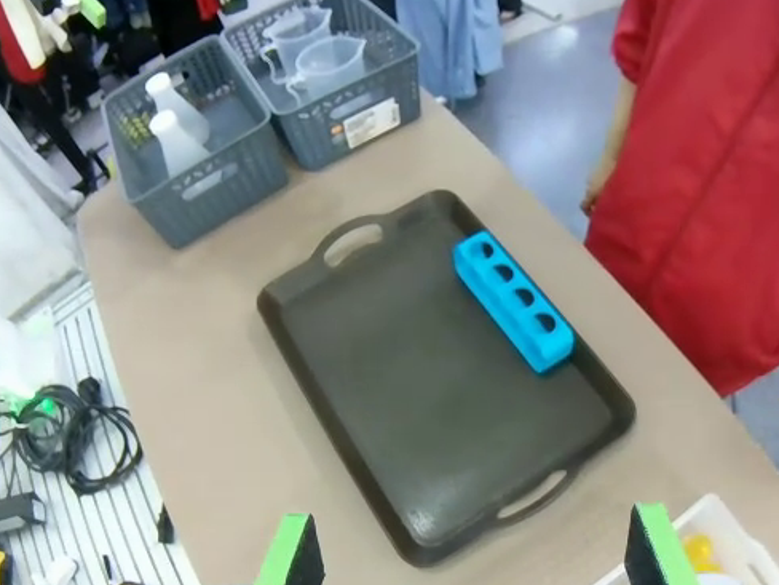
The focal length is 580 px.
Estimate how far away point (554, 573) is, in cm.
54.9
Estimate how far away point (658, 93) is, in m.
0.584
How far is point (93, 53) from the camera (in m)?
2.203
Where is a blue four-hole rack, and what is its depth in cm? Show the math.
Pixel: (513, 302)
Endpoints: (464, 239), (562, 361)
Span in the image = sqrt((562 - 464)^2 + (361 - 239)^2) = 156 px
True span: about 17.7 cm
Distance from the camera = focal length * true span / span in the image = 580 * 17.7 / 156 = 65.8 cm
